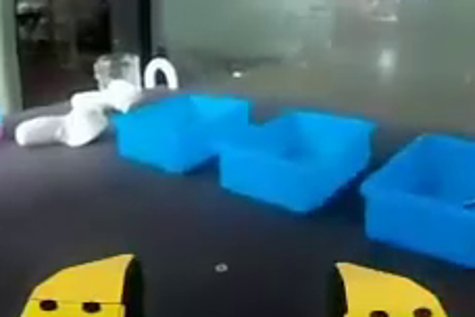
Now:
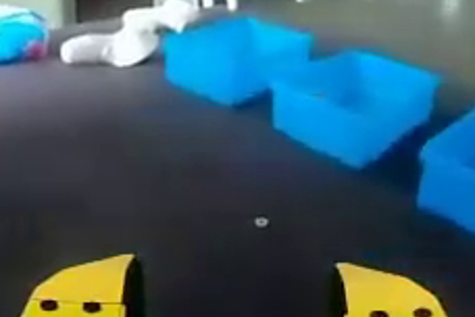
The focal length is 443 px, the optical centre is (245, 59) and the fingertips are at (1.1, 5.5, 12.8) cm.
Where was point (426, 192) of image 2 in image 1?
[372, 223]
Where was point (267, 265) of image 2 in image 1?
[233, 301]
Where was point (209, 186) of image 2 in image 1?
[168, 242]
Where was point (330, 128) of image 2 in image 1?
[275, 180]
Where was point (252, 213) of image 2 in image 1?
[212, 261]
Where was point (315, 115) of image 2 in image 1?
[261, 170]
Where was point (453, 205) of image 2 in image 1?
[399, 232]
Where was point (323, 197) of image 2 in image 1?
[276, 241]
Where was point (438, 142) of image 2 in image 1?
[378, 177]
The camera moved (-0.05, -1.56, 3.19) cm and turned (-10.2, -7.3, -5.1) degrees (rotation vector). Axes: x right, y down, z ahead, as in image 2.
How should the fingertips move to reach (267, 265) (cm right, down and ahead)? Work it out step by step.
Same point in image 1: (233, 301)
Lens distortion: too large to triangulate
Depth by eye ≈ 26.0 cm
Right of the camera ≈ 1.4 cm
Down from the camera ≈ 13.2 cm
Offset = (right, down, depth) - fingertips = (1.4, 13.2, 26.0) - (1.1, 5.5, 12.8) = (0.3, 7.7, 13.2) cm
Would closing now pinch that exact spot? no
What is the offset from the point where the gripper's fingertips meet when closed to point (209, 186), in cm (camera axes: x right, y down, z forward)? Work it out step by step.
Same point in image 1: (168, 242)
Lens distortion: too large to triangulate
Depth by eye ≈ 34.1 cm
Right of the camera ≈ -2.9 cm
Down from the camera ≈ 10.1 cm
Offset = (right, down, depth) - fingertips = (-2.9, 10.1, 34.1) - (1.1, 5.5, 12.8) = (-4.0, 4.6, 21.3) cm
Would closing now pinch that exact spot? no
